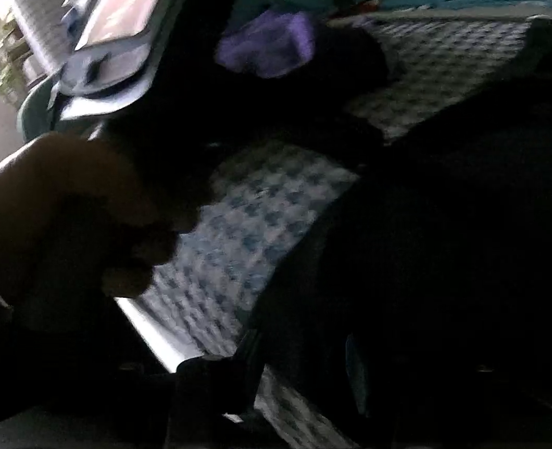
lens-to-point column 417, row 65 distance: 14.7 inches
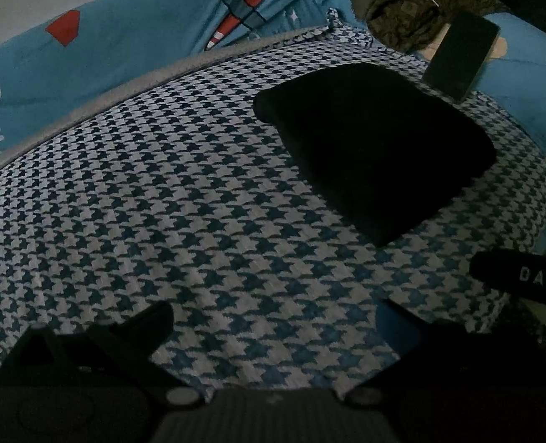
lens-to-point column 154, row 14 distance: 15.2 inches
